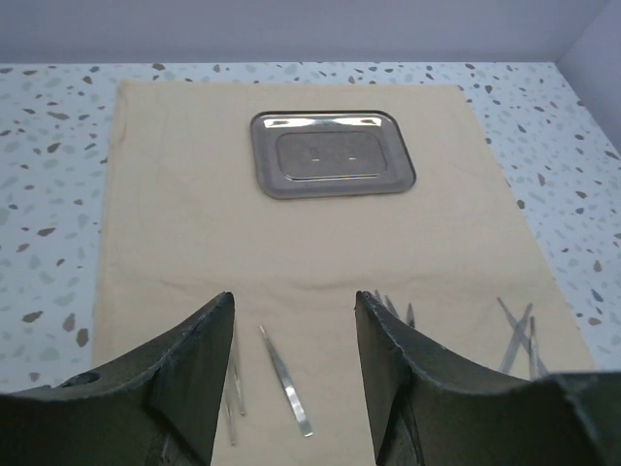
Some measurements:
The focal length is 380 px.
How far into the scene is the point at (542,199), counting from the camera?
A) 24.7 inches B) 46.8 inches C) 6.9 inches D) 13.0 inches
A)

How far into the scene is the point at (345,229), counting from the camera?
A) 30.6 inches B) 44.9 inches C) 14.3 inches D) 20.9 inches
D)

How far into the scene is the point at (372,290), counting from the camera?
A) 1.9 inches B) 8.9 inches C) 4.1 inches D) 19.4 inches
D)

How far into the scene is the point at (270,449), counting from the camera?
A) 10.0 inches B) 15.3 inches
B)

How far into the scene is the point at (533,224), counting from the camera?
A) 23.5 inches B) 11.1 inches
A)

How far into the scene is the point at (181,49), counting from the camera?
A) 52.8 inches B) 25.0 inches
B)

